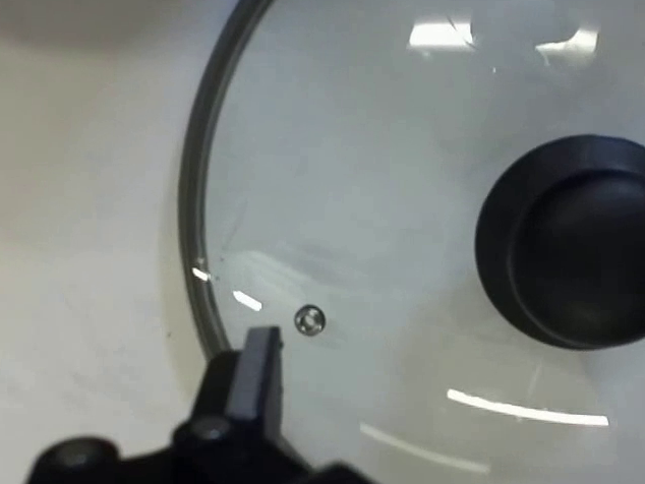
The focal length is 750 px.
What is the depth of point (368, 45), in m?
0.240
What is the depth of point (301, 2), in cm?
24.0
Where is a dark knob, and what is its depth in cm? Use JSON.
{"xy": [587, 225], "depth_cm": 19.6}
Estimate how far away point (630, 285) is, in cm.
19.8
